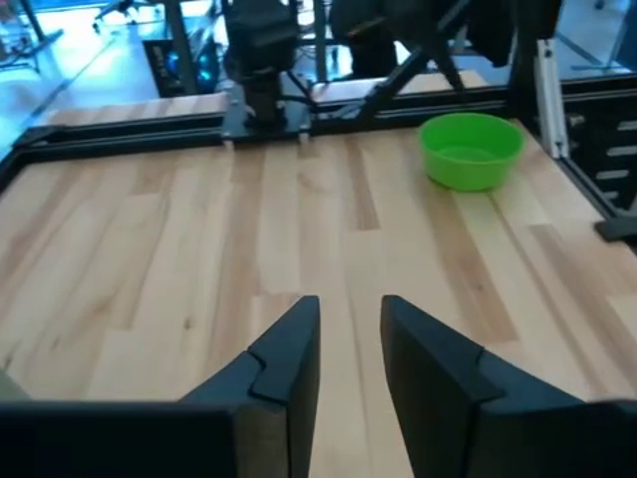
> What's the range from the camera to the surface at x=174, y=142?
24.5 in
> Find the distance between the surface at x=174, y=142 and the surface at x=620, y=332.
22.6 in
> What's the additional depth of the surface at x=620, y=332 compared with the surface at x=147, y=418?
12.2 in
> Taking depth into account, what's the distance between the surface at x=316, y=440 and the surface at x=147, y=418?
11.5 in
